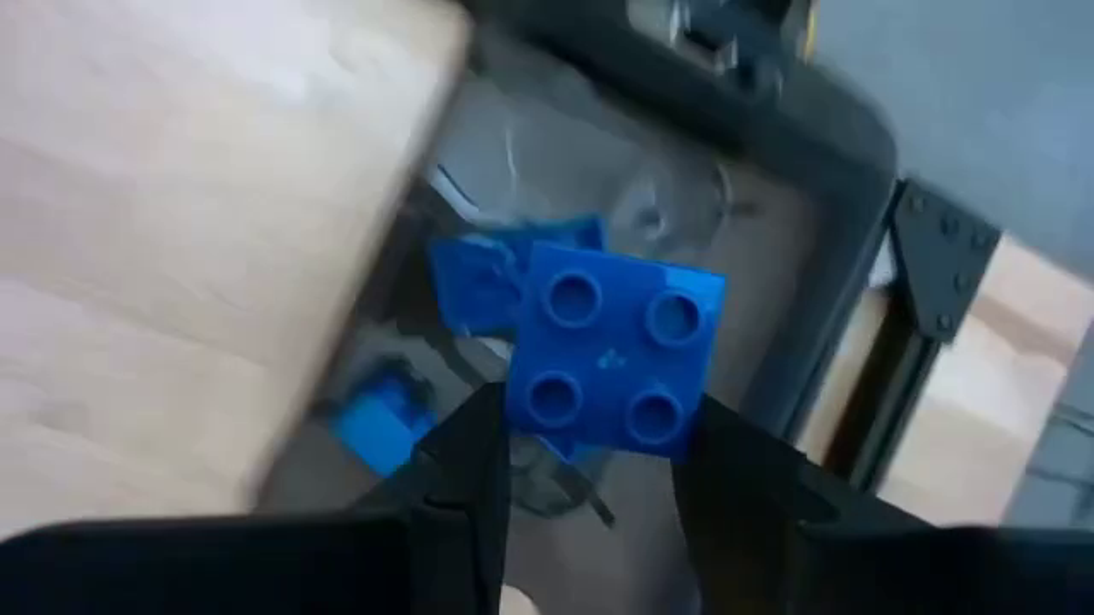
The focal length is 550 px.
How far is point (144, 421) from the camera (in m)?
0.21
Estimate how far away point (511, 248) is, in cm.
19.4
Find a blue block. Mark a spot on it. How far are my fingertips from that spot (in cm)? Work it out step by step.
Where the fingertips would meet: at (602, 405), depth ≈ 10.9 cm
Blue block: at (621, 313), depth ≈ 8.8 cm
Forward = object depth − fingertip depth = 8.8 − 10.9 = -2.1 cm
Right of the fingertips ≈ 0.1 cm
Down from the fingertips ≈ -1.8 cm
Distance = √(forward² + right² + down²) = √((-2.1)² + 0.1² + (-1.8)²) = 2.8 cm
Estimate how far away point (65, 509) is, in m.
0.20
